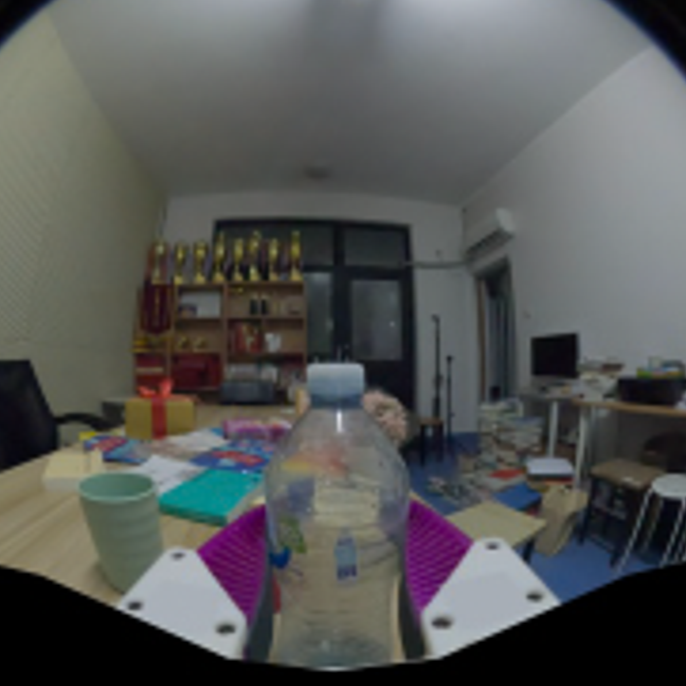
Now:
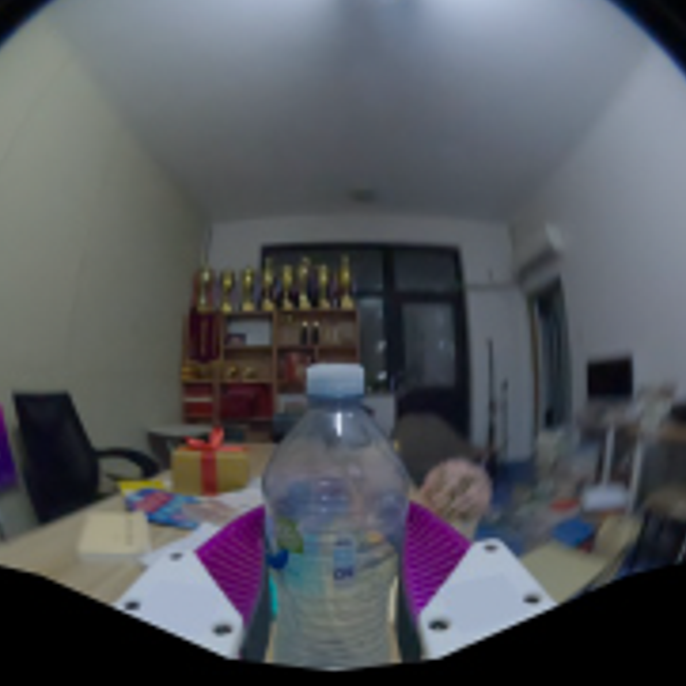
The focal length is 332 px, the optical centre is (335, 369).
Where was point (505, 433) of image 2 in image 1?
[450, 406]
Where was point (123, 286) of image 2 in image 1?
[82, 257]
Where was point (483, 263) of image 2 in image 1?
[432, 242]
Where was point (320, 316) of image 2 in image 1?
[269, 289]
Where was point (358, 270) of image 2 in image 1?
[307, 245]
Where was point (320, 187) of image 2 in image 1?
[276, 164]
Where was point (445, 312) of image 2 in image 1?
[393, 289]
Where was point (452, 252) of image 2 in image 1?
[403, 230]
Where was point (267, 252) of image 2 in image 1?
[220, 226]
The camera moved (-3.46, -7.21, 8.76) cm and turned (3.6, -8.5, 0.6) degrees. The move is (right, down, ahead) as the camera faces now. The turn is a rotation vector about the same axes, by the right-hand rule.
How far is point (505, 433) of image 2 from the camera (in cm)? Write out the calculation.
Match in image 1: (450, 406)
Lens distortion: too large to triangulate
Depth by eye ≈ 331.9 cm
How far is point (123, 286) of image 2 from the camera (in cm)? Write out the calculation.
Match in image 1: (82, 257)
Lens distortion: too large to triangulate
Depth by eye ≈ 207.7 cm
